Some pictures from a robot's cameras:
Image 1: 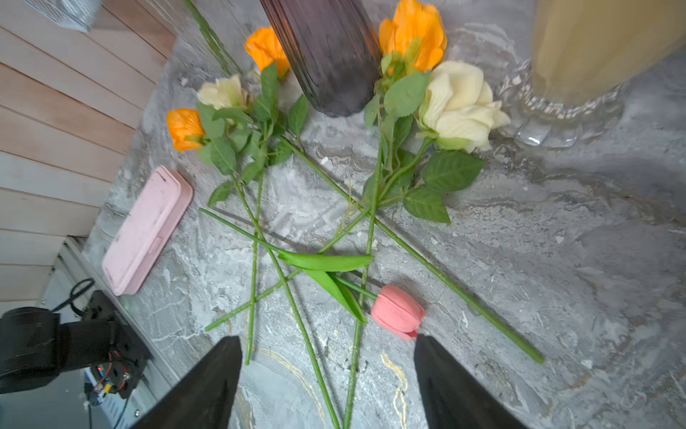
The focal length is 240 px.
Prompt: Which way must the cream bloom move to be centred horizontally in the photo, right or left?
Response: left

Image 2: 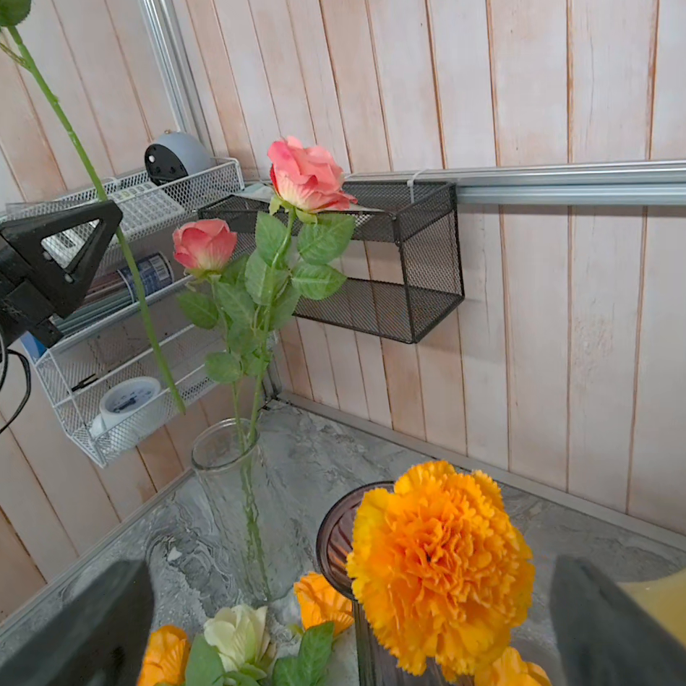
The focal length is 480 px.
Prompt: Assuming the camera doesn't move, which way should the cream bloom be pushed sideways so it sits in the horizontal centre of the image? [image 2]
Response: right

